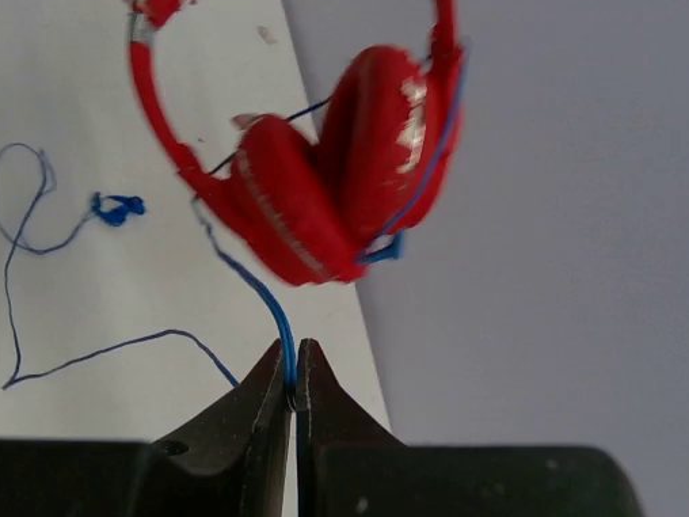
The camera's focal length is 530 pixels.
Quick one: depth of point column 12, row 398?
15.1 inches

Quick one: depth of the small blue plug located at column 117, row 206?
19.3 inches

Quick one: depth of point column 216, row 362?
21.0 inches

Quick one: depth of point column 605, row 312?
21.9 inches

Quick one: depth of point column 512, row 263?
24.0 inches

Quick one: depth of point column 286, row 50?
29.5 inches

